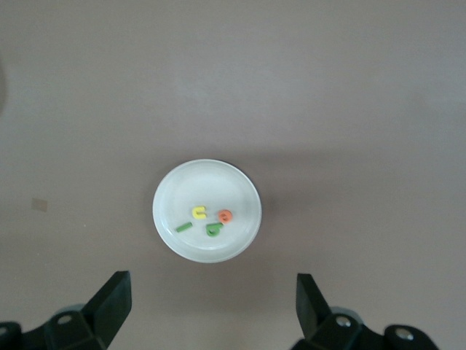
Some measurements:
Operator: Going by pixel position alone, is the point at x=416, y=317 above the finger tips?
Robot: no
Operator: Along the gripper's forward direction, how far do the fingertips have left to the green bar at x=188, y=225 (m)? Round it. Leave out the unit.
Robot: 0.37
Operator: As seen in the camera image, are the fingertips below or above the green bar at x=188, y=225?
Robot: below
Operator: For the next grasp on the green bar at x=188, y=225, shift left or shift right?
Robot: left
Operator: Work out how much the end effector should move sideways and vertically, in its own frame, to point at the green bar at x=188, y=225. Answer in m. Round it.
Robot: 0.08 to the left and 0.08 down
